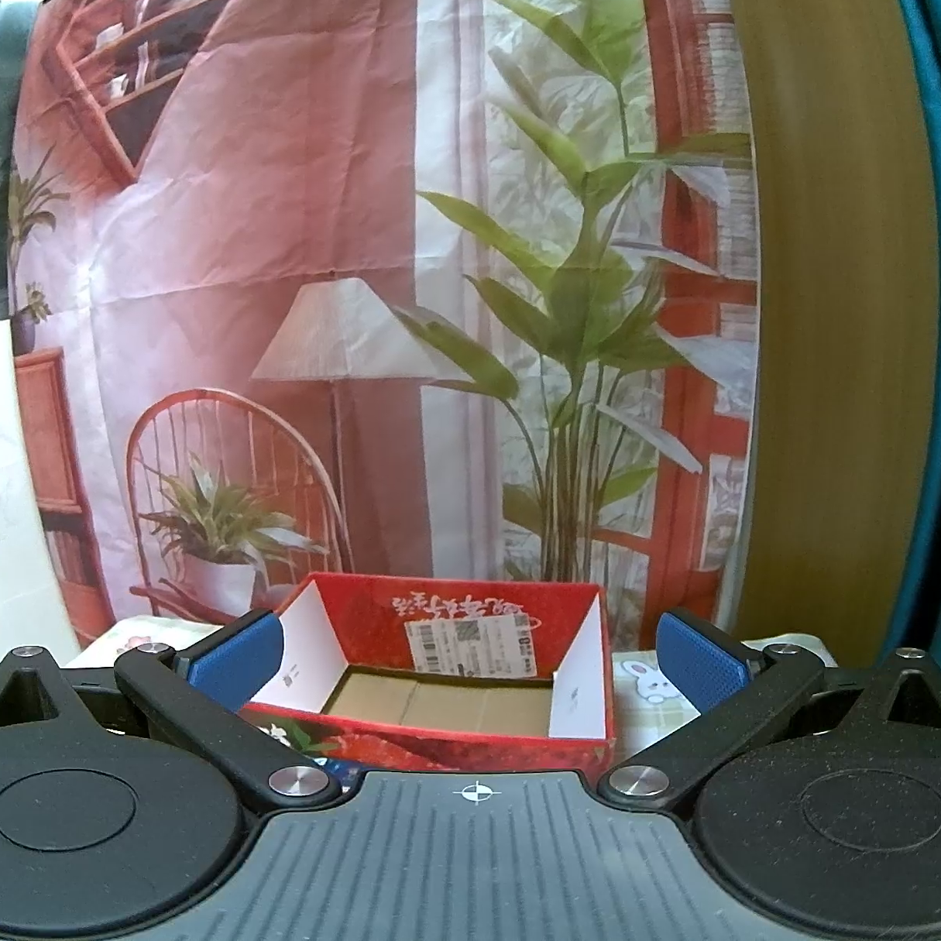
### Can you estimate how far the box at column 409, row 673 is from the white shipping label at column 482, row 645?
9.4 centimeters

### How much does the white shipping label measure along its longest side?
13.1 centimeters

